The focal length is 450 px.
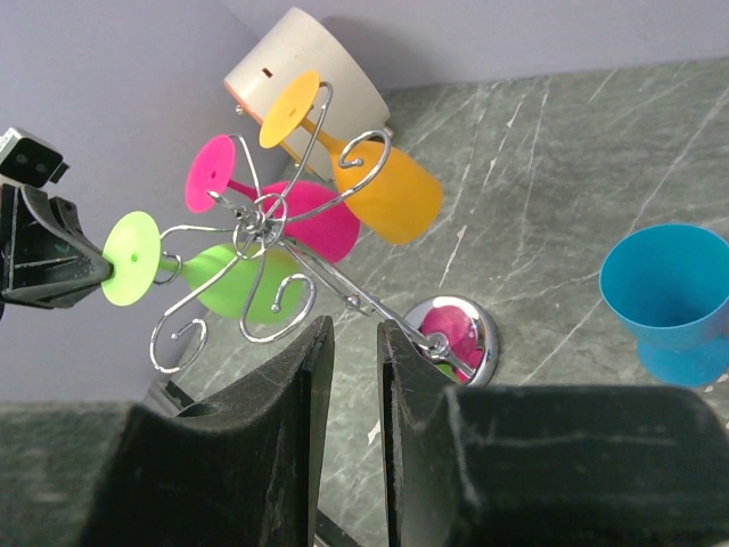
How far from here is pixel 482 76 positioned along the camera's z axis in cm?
75.3

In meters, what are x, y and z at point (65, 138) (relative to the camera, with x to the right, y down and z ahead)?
(-0.505, -0.216, 0.726)

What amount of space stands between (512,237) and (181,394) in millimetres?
667

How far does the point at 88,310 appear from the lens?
2.640ft

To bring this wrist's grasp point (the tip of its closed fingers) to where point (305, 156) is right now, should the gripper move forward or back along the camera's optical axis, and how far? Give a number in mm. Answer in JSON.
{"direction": "forward", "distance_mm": 204}

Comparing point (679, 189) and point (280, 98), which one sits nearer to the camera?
point (280, 98)

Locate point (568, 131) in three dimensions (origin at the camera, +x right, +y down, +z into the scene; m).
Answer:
(0.270, -0.191, 0.613)

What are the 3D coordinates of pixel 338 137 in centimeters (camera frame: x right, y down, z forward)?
(-5.6, -21.9, 73.7)

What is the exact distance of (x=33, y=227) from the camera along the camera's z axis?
14.82 inches

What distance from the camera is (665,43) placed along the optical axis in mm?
556

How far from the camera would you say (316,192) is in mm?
470

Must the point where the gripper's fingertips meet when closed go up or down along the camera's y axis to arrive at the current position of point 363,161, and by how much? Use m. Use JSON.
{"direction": "up", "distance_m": 0.114}

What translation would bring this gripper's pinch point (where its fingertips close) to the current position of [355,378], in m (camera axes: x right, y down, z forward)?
(-0.021, 0.136, 0.483)

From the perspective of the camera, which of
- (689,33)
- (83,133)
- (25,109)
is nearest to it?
(689,33)

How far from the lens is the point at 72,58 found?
71.4 cm

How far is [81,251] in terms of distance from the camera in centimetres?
36.6

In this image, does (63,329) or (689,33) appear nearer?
(689,33)

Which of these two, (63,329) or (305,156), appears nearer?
(305,156)

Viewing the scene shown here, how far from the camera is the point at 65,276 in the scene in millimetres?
364

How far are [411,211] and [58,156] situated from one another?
341 mm

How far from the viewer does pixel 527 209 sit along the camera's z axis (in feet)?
1.96

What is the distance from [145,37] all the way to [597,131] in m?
0.76

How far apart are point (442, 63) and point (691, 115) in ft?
1.29

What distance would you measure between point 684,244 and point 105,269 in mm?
451

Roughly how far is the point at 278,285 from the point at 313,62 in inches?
15.55

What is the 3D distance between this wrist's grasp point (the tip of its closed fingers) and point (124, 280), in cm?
27.5

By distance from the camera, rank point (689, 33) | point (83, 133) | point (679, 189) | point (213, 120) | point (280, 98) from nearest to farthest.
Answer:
point (280, 98) → point (679, 189) → point (689, 33) → point (83, 133) → point (213, 120)
